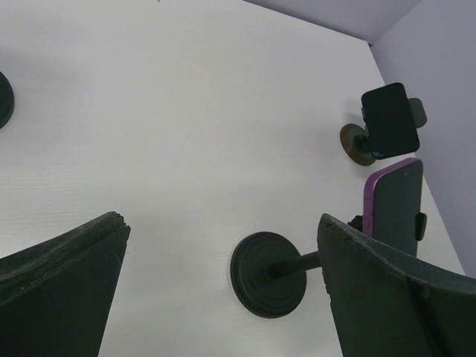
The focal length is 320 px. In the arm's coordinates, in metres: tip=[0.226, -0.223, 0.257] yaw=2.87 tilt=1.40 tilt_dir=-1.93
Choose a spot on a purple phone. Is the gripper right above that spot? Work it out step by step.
Purple phone: pixel (393, 185)
Spot straight below the gripper: (124, 293)
Offset right in the image ≈ 0.138 m
Offset up in the image ≈ 0.052 m
Image right, in the arm's axes = (cos(yaw), sin(yaw)) = (cos(2.87), sin(2.87)) = (-0.963, 0.268)
Image up, in the arm's axes = (-sin(yaw), cos(yaw)) = (-0.268, -0.963)
Move = offset right × image right + offset up × image up = 0.138 × (-0.963, 0.268) + 0.052 × (-0.268, -0.963) = (-0.147, -0.013) m
Goal = tip + move = (0.226, -0.223) + (-0.147, -0.013) = (0.079, -0.236) m
Length of the move = √((-0.147)² + (-0.013)²) = 0.148 m
Lined up (within 0.02 m)? 0.148 ≥ 0.02, so no
